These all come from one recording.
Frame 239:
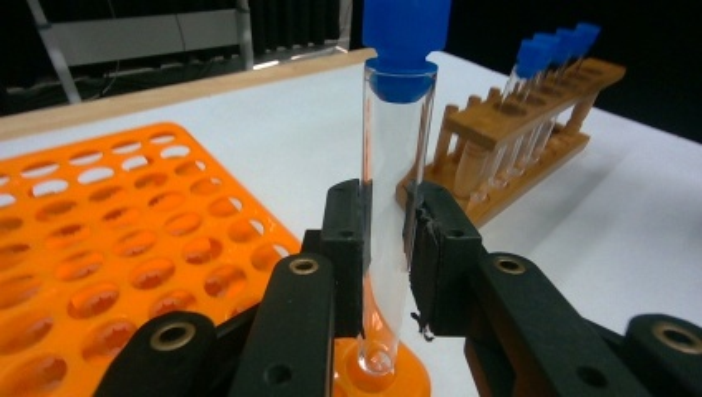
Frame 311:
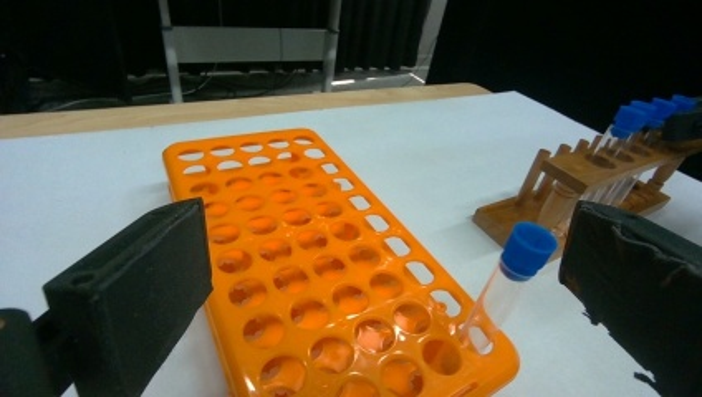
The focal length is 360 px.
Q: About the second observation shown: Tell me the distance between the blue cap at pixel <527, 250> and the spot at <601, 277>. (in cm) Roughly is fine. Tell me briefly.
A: Roughly 5 centimetres.
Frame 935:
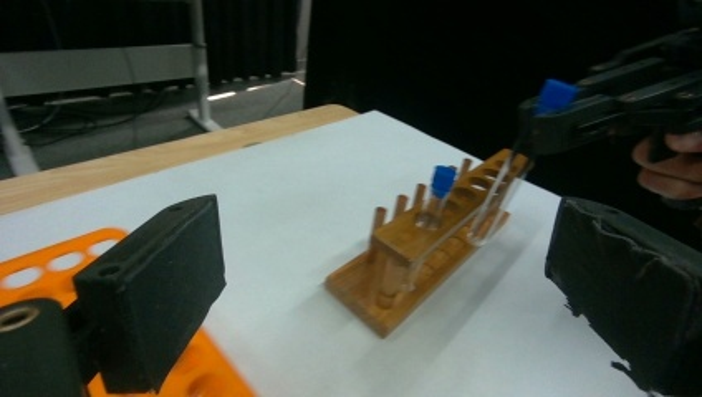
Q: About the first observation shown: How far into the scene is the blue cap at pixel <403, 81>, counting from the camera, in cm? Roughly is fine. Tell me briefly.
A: Roughly 6 centimetres from the viewpoint.
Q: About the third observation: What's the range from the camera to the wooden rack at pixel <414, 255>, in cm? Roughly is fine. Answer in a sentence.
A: It's roughly 24 centimetres from the lens.
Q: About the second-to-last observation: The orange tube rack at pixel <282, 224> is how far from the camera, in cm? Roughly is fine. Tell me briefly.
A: Roughly 22 centimetres.
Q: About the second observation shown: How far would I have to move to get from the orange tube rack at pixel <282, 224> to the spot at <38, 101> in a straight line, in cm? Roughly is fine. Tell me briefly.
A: Just about 196 centimetres.
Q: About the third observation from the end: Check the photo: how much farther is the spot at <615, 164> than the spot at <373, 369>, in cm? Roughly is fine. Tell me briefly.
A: 24 centimetres behind.
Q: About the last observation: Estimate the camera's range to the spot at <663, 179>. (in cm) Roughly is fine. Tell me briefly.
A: 23 centimetres or so.
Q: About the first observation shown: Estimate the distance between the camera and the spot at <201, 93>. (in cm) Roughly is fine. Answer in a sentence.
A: I'd say 46 centimetres.
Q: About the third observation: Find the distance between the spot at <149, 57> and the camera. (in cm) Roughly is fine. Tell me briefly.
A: Somewhere near 153 centimetres.
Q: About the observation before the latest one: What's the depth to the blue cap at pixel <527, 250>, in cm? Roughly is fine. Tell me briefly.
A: 13 centimetres, roughly.
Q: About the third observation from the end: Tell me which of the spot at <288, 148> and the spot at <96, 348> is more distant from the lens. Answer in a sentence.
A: The spot at <288, 148> is more distant.
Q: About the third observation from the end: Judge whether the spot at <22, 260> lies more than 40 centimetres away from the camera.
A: No
